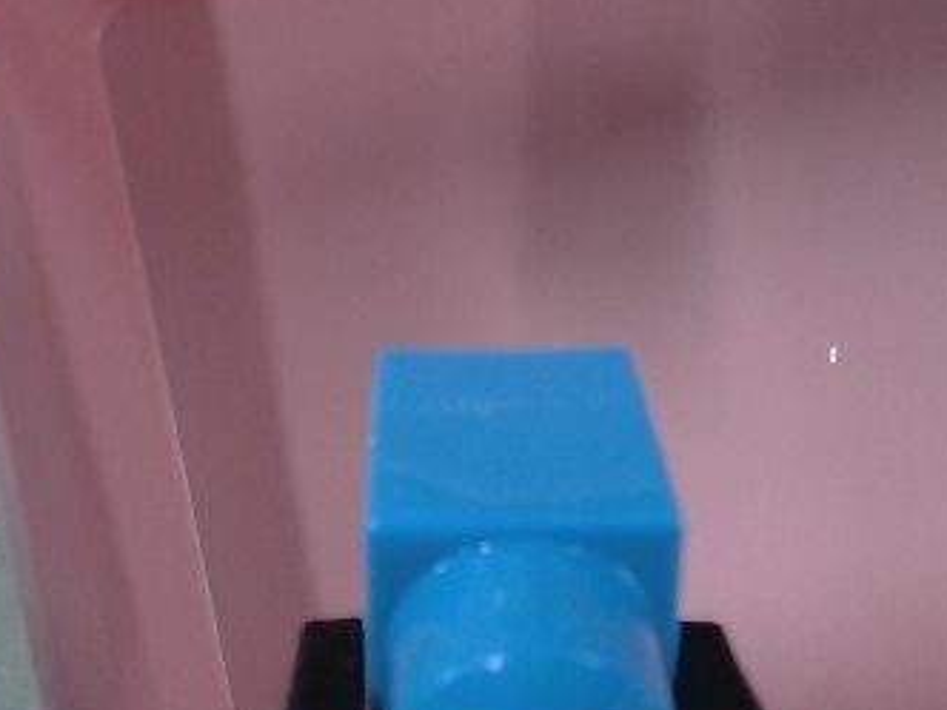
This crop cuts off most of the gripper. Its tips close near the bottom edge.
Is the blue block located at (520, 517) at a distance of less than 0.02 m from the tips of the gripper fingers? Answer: no
